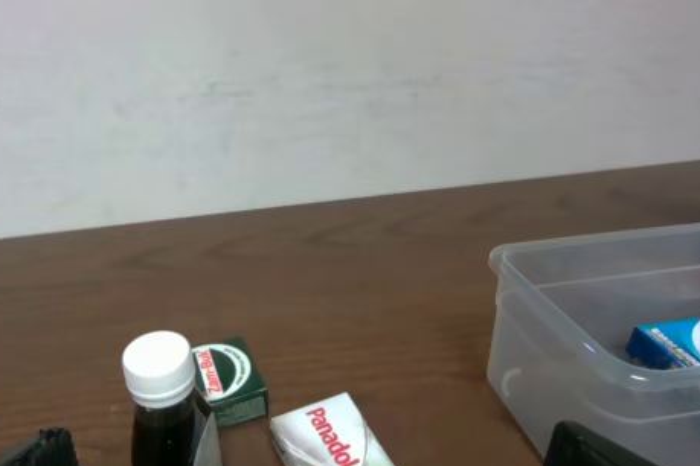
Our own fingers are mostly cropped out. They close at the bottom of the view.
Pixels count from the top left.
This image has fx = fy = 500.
Q: sideways offset the bottle at (x=176, y=456) vs gripper
(Unit: millimeters)
A: left 54
Q: is the small green box at (x=229, y=381) on the gripper's right side
A: Nope.
Q: Along the direction of approach, how far does the bottle at (x=176, y=456) lie ahead of the tips (millimeters)? Leave out the unit.
A: 91
Q: What's the camera depth reading for the small green box at (x=229, y=381) (millimeters)? Leave out the unit.
A: 320
